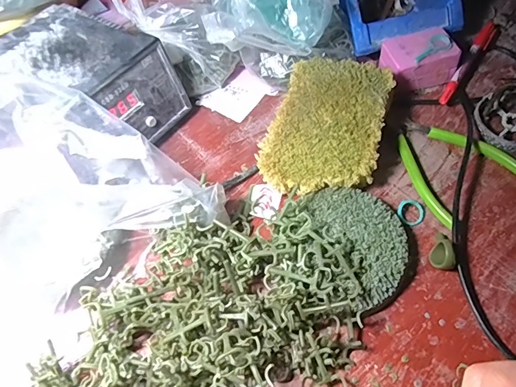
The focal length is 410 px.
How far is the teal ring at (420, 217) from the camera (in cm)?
34.8
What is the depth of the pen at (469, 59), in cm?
43.6
